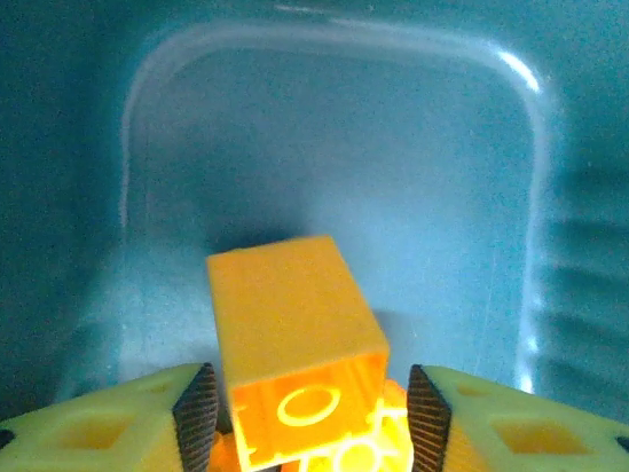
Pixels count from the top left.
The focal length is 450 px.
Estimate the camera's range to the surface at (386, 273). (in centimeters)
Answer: approx. 13.9cm
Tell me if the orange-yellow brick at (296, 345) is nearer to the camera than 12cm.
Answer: yes
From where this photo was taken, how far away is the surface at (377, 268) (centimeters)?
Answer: approx. 13.8cm
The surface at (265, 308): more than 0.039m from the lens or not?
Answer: yes
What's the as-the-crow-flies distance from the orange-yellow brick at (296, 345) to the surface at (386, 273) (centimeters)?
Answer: approx. 6.2cm
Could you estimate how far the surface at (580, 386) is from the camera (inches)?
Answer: approx. 5.6in
